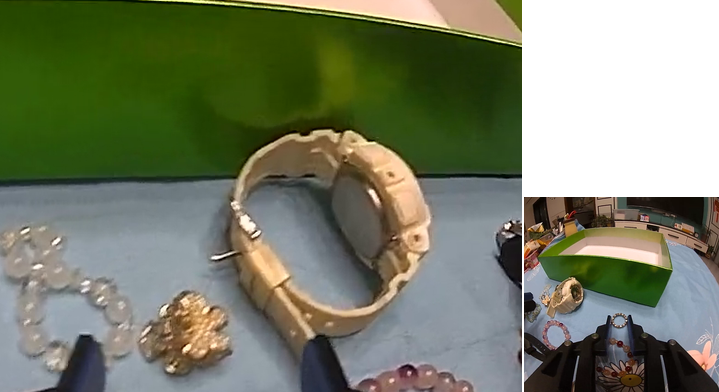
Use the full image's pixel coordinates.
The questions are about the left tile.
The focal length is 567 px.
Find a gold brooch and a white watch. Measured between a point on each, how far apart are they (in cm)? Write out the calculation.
Gold brooch: at (187, 334), depth ≈ 15.2 cm
White watch: at (339, 228), depth ≈ 20.0 cm
Difference in the image plane ≈ 6.0 cm
Depth difference = 20.0 - 15.2 = 4.8 cm
Straight-line distance = √(difference in the image plane² + depth difference²) = √(6.0² + 4.8²) = 7.7 cm
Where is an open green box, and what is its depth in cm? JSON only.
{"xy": [247, 100], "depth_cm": 17.0}
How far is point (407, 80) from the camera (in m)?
0.17
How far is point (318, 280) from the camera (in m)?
0.18
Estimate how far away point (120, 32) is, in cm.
14.0
